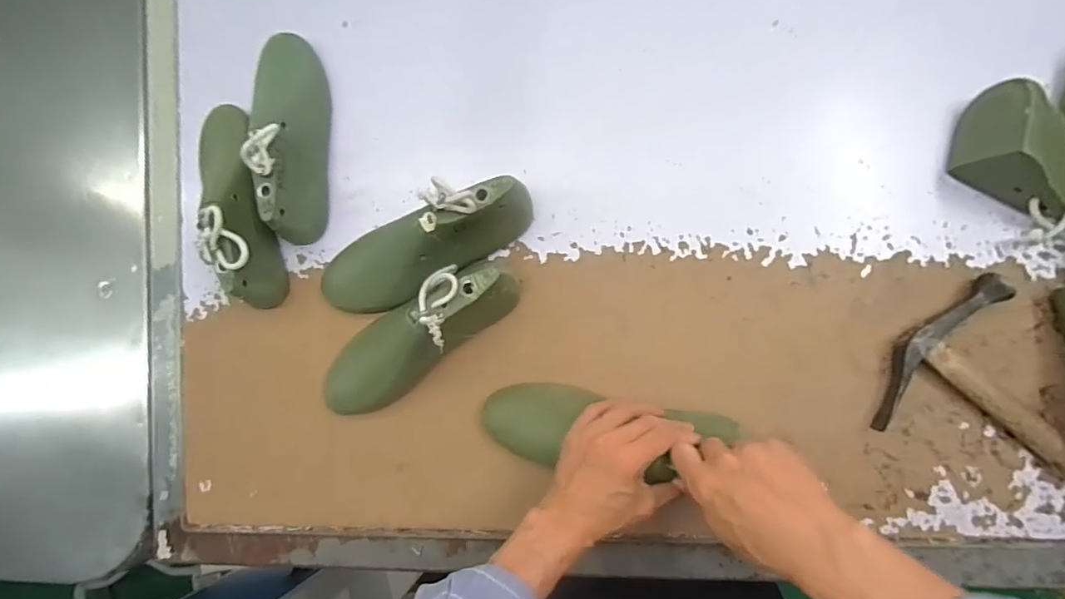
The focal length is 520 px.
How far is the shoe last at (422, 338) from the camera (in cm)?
51.4
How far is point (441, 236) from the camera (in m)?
0.48
